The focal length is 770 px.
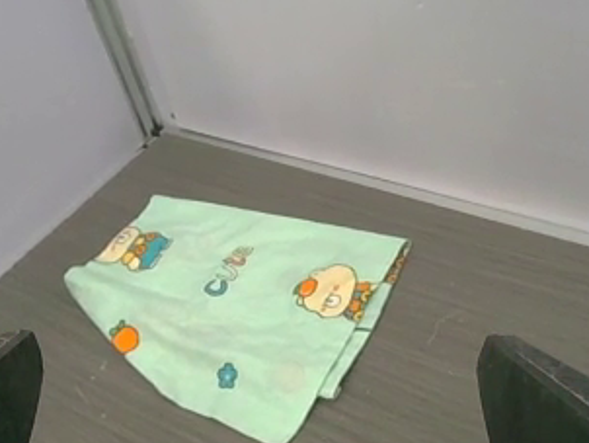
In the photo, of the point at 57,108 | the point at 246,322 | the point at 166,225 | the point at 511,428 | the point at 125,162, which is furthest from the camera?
the point at 125,162

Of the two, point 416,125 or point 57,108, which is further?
point 57,108

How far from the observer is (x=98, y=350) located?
33.18 inches

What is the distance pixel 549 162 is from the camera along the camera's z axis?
0.811 m

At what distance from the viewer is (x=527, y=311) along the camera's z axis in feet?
2.499

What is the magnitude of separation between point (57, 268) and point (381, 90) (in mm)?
459

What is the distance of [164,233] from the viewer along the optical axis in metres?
0.962

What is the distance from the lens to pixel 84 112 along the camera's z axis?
43.09 inches

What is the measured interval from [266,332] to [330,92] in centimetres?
30.9

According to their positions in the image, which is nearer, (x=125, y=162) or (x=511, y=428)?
(x=511, y=428)

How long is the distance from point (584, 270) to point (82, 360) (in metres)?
0.542

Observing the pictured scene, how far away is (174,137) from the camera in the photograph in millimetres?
1133

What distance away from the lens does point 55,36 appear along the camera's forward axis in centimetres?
102.4

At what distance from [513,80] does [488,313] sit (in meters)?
0.232

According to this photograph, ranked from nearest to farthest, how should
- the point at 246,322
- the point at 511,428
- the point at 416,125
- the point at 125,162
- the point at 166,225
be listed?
the point at 511,428 < the point at 246,322 < the point at 416,125 < the point at 166,225 < the point at 125,162

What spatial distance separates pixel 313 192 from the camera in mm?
970

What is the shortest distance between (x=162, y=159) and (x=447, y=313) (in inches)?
19.82

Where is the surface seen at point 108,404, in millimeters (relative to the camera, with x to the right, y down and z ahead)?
(-194, 191, 783)

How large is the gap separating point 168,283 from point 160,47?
14.46 inches

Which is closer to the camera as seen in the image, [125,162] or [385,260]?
[385,260]

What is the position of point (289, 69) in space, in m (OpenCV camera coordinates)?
(-0.006, -0.185, 0.947)

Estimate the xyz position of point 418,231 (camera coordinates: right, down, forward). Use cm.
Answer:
(14.0, 1.2, 87.9)

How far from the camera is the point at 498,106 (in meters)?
0.803
